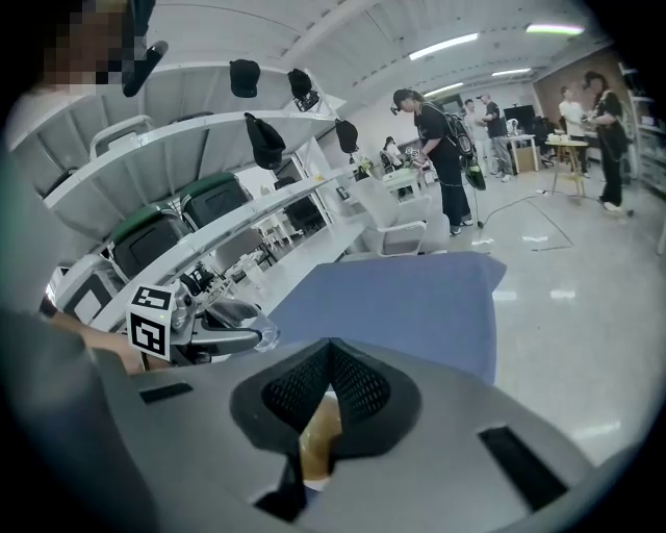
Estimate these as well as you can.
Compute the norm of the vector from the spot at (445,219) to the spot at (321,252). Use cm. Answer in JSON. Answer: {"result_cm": 91.7}
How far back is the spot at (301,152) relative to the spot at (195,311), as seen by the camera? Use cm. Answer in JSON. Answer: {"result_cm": 116.1}
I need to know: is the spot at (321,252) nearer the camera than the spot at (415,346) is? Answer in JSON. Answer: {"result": false}
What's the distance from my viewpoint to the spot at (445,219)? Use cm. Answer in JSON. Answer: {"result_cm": 97.0}
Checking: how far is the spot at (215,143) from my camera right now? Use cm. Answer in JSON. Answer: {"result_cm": 54.3}
